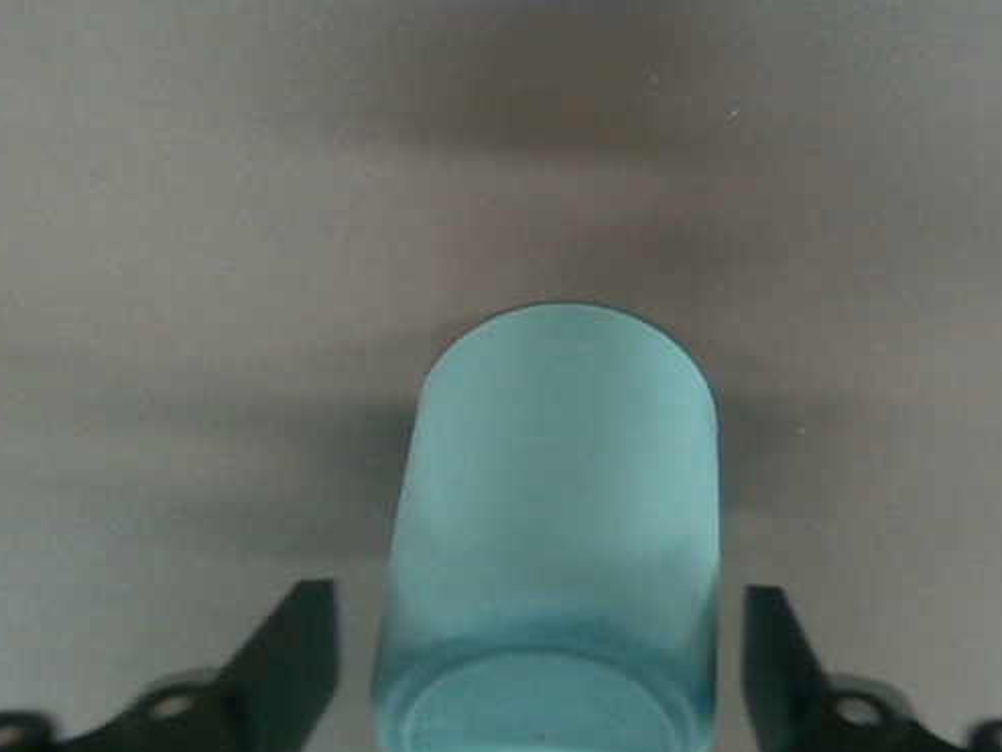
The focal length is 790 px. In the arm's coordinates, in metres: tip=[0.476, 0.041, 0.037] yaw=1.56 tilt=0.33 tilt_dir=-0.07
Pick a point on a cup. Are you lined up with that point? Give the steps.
Cup: pixel (555, 527)
Where the gripper would land: (546, 612)
Gap right in the image ~ 0.005 m
Gap up in the image ~ 0.041 m
Image right, in the arm's axes = (cos(yaw), sin(yaw)) = (cos(1.56), sin(1.56)) = (0.011, 1.000)
Image up, in the arm's axes = (-sin(yaw), cos(yaw)) = (-1.000, 0.011)
Move = gap right * image right + gap up * image up = 0.005 * (0.011, 1.000) + 0.041 * (-1.000, 0.011) = (-0.041, 0.005) m
New position = tip + move = (0.476, 0.041) + (-0.041, 0.005) = (0.435, 0.046) m
Distance to move = sqrt((-0.041)**2 + 0.005**2) = 0.041 m
Lined up (within 0.02 m)? 0.041 >= 0.02, so no
